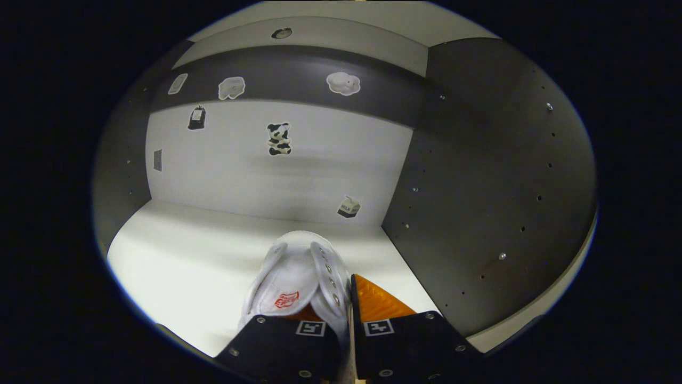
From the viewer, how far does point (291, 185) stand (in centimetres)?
24.9

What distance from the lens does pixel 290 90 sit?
0.178m

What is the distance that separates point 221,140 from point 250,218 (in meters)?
0.152

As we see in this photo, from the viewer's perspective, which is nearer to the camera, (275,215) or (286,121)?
(286,121)

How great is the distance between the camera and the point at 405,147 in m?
0.254

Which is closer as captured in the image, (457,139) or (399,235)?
(457,139)

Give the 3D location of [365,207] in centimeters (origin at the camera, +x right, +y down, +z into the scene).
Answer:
(4.3, 2.3, 29.8)

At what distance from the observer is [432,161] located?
20.2 cm

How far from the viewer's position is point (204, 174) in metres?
0.204

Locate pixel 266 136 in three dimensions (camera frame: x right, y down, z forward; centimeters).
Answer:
(-10.3, -9.3, 20.5)

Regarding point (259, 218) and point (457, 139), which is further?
point (259, 218)

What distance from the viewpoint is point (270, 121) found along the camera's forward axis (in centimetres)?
19.5

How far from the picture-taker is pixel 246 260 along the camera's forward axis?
0.582 feet

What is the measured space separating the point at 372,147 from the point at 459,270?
0.222 metres

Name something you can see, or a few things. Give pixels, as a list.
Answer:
- shelf (186, 250)

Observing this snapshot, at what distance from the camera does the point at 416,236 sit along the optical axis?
0.722 ft

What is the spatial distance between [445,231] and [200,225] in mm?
356

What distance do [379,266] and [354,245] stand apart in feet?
0.195
